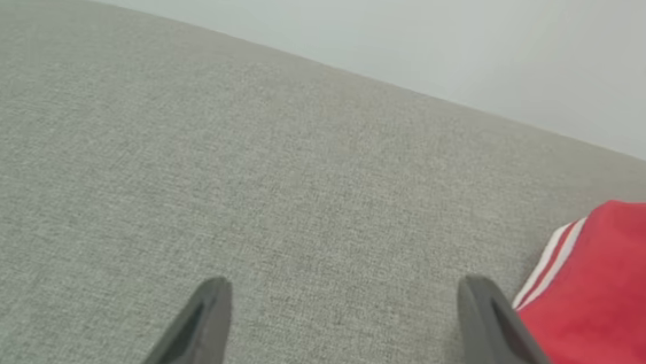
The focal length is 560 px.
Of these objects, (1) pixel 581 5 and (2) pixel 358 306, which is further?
(1) pixel 581 5

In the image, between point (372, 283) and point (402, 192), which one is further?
point (402, 192)

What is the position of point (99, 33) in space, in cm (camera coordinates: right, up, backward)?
(-15.0, 9.8, -39.2)

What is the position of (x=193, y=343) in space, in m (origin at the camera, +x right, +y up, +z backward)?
(-0.022, -0.027, -0.089)

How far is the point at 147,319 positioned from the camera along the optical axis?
18.6 centimetres

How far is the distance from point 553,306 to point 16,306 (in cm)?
19.1

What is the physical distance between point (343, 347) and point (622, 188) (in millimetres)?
248

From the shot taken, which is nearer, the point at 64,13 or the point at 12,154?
the point at 12,154

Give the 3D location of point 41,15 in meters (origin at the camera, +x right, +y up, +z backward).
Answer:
(-0.197, 0.115, -0.410)

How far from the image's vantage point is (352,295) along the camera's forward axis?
0.212m

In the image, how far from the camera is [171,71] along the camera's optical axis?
0.356 metres

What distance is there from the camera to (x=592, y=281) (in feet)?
0.686

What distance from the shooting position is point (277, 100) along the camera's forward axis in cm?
34.8

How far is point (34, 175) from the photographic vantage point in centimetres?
23.9

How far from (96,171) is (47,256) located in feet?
0.185

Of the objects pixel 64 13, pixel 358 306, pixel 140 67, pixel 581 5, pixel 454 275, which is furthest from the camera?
pixel 581 5

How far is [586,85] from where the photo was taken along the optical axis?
579 millimetres

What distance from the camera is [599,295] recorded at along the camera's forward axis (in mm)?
204

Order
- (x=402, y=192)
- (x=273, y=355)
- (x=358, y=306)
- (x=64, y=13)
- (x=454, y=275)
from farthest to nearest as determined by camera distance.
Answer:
(x=64, y=13) > (x=402, y=192) > (x=454, y=275) > (x=358, y=306) > (x=273, y=355)

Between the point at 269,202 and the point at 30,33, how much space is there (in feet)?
0.745

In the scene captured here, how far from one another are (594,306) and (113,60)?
30.1 cm

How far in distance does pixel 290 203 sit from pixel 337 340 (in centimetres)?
8.0

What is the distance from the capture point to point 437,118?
0.385 m
